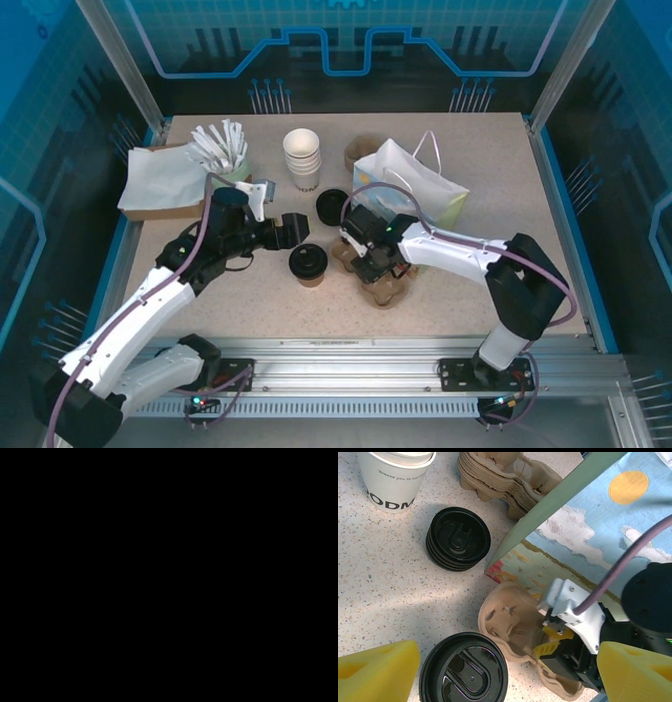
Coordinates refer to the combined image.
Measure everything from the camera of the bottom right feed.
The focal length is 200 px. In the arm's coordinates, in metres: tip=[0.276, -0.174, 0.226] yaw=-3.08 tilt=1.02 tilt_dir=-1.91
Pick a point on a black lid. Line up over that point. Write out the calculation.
Black lid: pixel (464, 673)
Going straight down, the gripper lands at: (440, 659)
Offset right in the picture ≈ 0.023 m
Offset up in the picture ≈ -0.011 m
Picture right, in the arm's axes = (cos(yaw), sin(yaw)) = (cos(-3.08), sin(-3.08)) = (-0.998, -0.062)
Picture up, in the arm's axes = (-sin(yaw), cos(yaw)) = (0.062, -0.998)
Move = offset right × picture right + offset up × picture up = 0.023 × (-0.998, -0.062) + (-0.011) × (0.062, -0.998) = (-0.024, 0.010) m
Goal = tip + move = (0.276, -0.174) + (-0.024, 0.010) = (0.252, -0.164) m
Length of the move = √((-0.024)² + 0.010²) = 0.026 m
Already lined up (within 0.02 m)? 0.026 ≥ 0.02, so no
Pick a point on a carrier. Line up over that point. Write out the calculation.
Carrier: pixel (510, 618)
Going straight down, the gripper lands at: (440, 659)
Offset right in the picture ≈ 0.135 m
Offset up in the picture ≈ 0.072 m
Picture right, in the arm's axes = (cos(yaw), sin(yaw)) = (cos(-3.08), sin(-3.08)) = (-0.998, -0.062)
Picture up, in the arm's axes = (-sin(yaw), cos(yaw)) = (0.062, -0.998)
Move = offset right × picture right + offset up × picture up = 0.135 × (-0.998, -0.062) + 0.072 × (0.062, -0.998) = (-0.130, -0.080) m
Goal = tip + move = (0.276, -0.174) + (-0.130, -0.080) = (0.146, -0.254) m
Length of the move = √((-0.130)² + (-0.080)²) = 0.153 m
Already lined up (within 0.02 m)? 0.153 ≥ 0.02, so no
